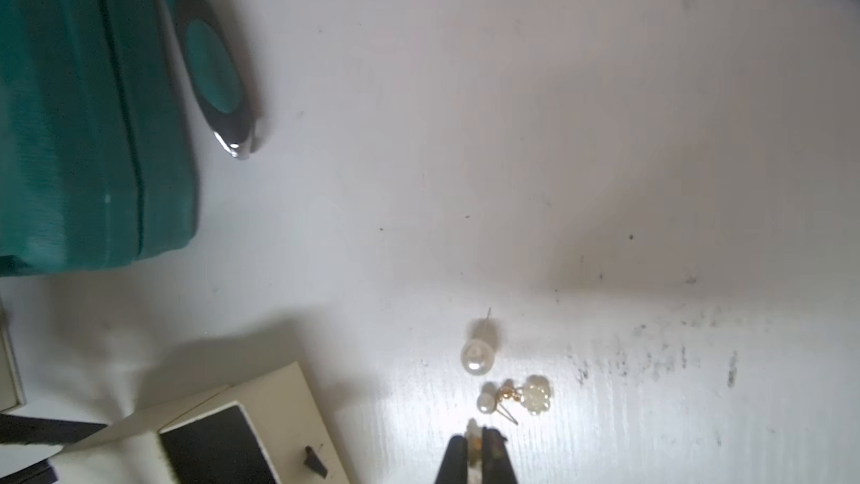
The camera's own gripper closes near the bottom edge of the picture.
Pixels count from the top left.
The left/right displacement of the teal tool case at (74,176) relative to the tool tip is 13.5 cm left.
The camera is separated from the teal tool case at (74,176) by 12.3 cm.
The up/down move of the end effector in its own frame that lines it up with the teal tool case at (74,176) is 5.6 cm up.
